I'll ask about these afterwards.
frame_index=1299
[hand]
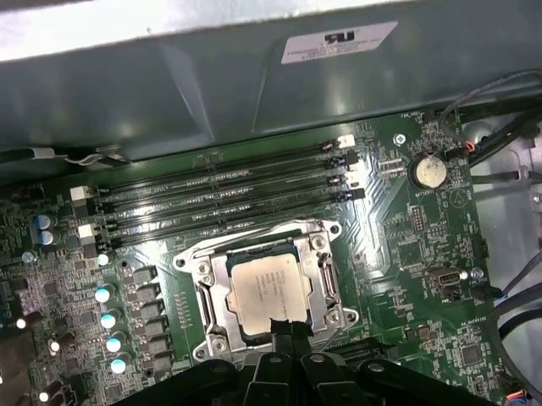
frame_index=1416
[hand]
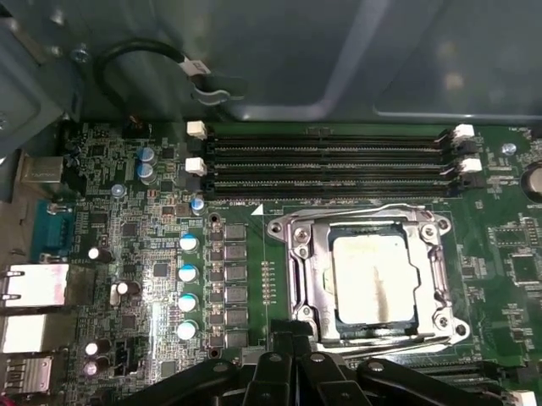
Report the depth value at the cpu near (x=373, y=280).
17.0 cm

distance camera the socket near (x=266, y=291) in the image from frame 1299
19.8 cm

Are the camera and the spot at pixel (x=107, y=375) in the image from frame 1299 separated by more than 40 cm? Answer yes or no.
no

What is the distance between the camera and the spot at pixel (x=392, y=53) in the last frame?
14.8 cm

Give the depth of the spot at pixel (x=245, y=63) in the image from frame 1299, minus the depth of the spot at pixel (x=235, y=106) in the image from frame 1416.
-9.2 cm

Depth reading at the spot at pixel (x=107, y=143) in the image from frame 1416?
18.5 cm

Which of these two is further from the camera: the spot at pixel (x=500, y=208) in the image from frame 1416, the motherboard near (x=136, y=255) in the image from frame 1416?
the spot at pixel (x=500, y=208) in the image from frame 1416

